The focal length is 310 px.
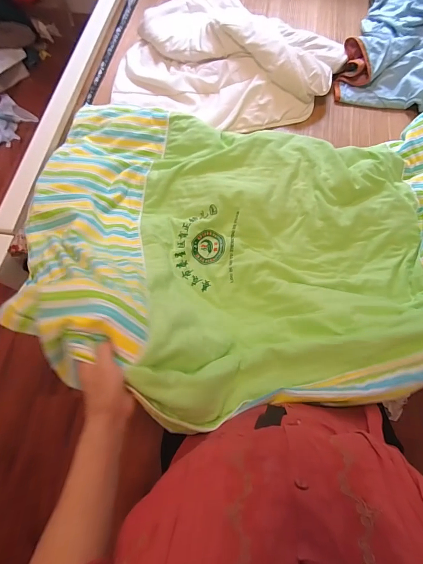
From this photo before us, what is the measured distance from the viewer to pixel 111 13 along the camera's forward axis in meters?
1.069

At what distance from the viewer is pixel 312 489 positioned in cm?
29.0

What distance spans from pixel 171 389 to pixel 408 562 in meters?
0.337

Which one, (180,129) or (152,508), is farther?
(180,129)

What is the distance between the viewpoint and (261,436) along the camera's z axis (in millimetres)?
366

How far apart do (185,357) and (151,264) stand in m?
0.242

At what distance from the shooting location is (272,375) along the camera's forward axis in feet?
1.908

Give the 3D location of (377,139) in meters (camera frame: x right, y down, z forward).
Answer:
(0.516, -0.440, 0.881)

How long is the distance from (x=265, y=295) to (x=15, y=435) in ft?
3.175

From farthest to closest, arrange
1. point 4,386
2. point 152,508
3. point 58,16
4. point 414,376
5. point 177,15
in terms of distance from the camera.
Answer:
point 58,16 > point 4,386 > point 177,15 > point 414,376 > point 152,508

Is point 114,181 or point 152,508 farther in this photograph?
point 114,181

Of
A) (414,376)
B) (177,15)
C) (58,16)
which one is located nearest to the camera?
(414,376)

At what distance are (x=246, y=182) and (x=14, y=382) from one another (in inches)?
40.09

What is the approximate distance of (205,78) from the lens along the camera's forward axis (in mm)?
926

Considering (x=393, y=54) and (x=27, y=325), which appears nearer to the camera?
(x=27, y=325)

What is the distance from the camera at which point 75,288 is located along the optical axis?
0.469 meters

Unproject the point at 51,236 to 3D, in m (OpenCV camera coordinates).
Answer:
(-0.335, -0.103, 0.726)

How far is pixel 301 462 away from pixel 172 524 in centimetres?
13.0

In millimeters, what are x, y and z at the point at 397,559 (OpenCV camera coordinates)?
(133, 196, 219)

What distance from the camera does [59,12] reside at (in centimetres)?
160.6

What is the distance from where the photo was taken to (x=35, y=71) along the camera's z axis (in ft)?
5.429

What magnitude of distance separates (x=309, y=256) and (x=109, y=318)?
0.490 m

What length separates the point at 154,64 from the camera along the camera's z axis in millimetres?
1021
